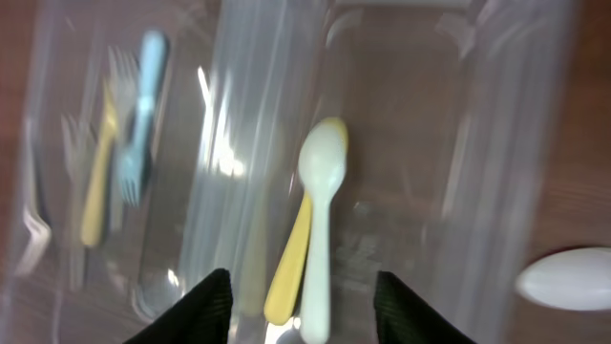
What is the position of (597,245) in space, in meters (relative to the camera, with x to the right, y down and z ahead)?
(0.179, 0.045, 0.187)

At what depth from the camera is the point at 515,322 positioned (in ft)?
0.646

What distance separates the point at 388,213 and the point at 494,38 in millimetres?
138

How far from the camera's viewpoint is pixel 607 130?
0.615ft

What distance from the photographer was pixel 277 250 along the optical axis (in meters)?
0.244

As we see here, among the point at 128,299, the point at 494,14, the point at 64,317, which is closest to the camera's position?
the point at 494,14

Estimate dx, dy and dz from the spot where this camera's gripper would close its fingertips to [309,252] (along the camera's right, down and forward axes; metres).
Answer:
(0.005, 0.025, 0.133)

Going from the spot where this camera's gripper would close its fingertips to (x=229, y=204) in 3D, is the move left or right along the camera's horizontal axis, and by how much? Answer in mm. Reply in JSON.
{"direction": "left", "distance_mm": 60}

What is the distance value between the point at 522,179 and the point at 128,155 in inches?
12.39

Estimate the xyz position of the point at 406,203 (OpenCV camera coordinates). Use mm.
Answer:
(73, 23, 218)

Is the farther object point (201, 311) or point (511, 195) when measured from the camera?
point (511, 195)

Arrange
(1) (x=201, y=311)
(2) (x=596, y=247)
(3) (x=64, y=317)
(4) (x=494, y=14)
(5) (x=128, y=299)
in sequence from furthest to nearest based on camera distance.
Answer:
1. (3) (x=64, y=317)
2. (5) (x=128, y=299)
3. (4) (x=494, y=14)
4. (2) (x=596, y=247)
5. (1) (x=201, y=311)

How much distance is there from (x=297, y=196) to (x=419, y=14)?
0.518 ft

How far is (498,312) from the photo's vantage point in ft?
0.655

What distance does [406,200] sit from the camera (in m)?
0.218

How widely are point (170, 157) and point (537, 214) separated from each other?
28.2 centimetres

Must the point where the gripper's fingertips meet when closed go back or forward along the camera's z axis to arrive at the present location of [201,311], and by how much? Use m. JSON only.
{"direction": "back", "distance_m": 0.026}

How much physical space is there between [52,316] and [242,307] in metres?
0.213

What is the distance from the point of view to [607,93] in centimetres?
18.8

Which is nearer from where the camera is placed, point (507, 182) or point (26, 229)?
point (507, 182)

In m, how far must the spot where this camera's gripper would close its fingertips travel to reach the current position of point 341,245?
0.139

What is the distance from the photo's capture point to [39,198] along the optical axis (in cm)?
32.0

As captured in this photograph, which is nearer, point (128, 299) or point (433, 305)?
point (433, 305)

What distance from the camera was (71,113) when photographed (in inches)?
12.31

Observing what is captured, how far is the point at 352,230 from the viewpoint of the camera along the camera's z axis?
228 mm

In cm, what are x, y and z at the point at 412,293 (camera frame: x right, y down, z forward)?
(2.7, 3.0, 7.6)

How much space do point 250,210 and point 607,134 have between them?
0.243 meters
